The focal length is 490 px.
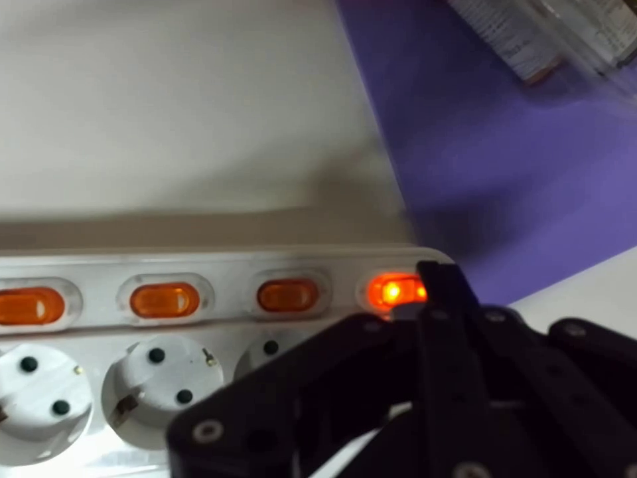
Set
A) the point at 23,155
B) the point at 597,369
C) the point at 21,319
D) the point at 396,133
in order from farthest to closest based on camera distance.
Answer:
the point at 396,133 > the point at 23,155 > the point at 21,319 > the point at 597,369

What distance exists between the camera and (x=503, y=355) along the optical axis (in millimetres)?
105

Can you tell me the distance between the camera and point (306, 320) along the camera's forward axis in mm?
166

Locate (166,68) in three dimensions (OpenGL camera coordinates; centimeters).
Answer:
(-6.0, 6.7, -19.7)

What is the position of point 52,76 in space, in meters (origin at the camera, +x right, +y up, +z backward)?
(-0.099, 0.061, -0.190)

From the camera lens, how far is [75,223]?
193 mm

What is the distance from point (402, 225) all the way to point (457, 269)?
6.0cm

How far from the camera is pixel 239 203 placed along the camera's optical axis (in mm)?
204

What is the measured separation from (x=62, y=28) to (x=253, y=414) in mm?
170

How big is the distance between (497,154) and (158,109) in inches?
5.87

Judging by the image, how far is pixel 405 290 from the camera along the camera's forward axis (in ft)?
0.559

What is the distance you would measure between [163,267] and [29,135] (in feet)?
0.267

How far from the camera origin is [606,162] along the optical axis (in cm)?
23.2

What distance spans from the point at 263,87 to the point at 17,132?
92mm

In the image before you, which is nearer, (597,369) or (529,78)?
(597,369)

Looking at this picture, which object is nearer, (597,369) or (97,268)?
(597,369)

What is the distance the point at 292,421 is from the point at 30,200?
150 millimetres

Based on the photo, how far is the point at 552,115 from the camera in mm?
226

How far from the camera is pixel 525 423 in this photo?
0.293ft

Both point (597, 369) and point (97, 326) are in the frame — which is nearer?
point (597, 369)

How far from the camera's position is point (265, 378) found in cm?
10.1

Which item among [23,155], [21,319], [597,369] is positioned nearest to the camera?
[597,369]

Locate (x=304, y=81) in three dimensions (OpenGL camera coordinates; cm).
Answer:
(-0.6, 6.6, -20.6)
